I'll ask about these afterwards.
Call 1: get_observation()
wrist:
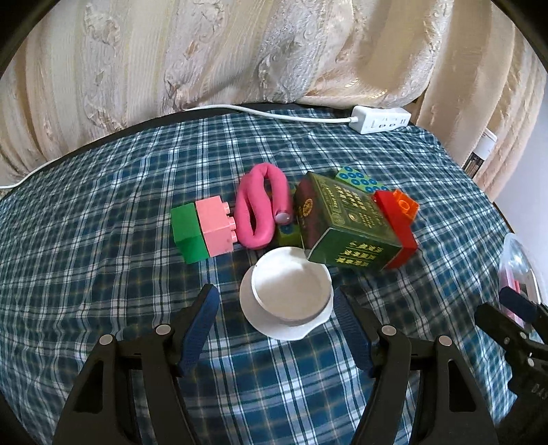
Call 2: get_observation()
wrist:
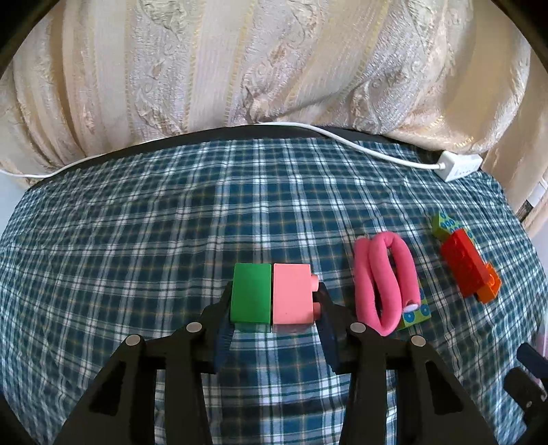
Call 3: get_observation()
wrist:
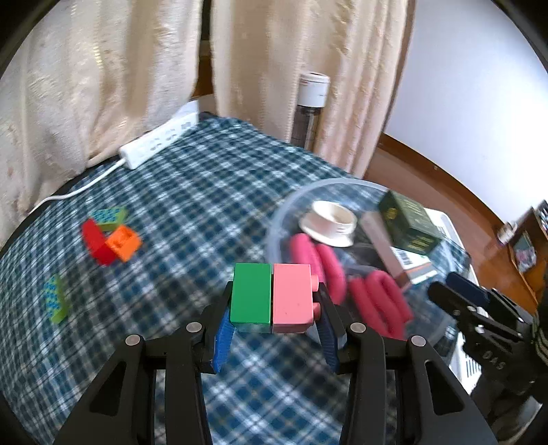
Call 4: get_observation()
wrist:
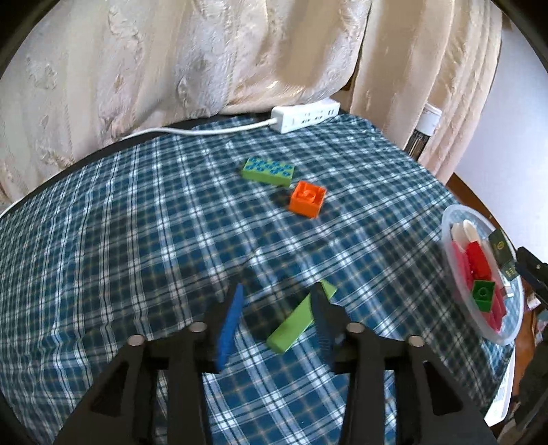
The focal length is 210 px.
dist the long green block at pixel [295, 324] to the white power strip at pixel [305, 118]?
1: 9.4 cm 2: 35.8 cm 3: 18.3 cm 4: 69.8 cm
2
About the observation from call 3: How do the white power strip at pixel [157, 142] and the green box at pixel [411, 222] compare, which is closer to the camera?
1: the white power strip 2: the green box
2
